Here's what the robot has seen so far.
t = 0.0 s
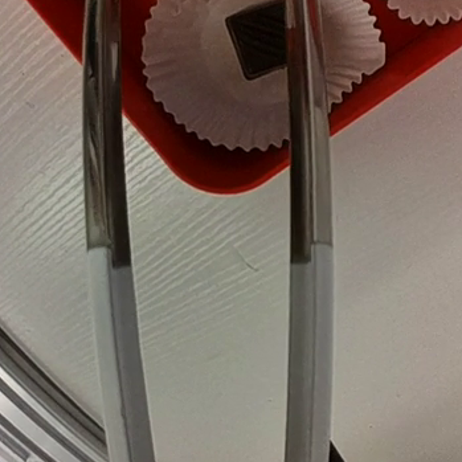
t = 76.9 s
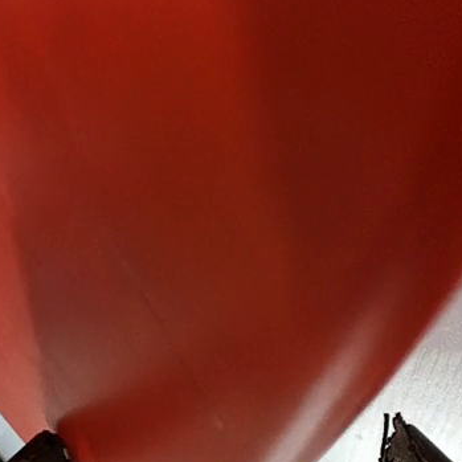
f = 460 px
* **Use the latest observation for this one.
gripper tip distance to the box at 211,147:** 6.9 cm
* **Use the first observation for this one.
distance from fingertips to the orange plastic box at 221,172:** 8.9 cm
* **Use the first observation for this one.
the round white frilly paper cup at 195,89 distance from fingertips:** 12.7 cm
